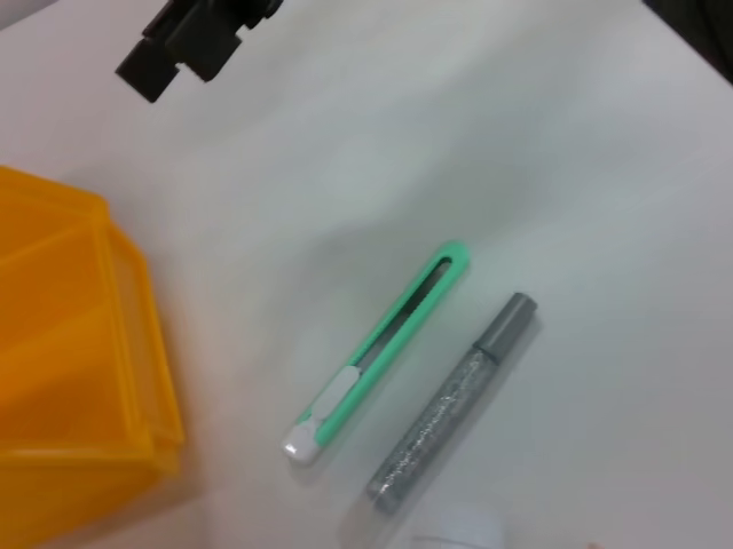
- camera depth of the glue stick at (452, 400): 11.7 inches
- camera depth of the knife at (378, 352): 12.6 inches
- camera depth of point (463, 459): 11.6 inches
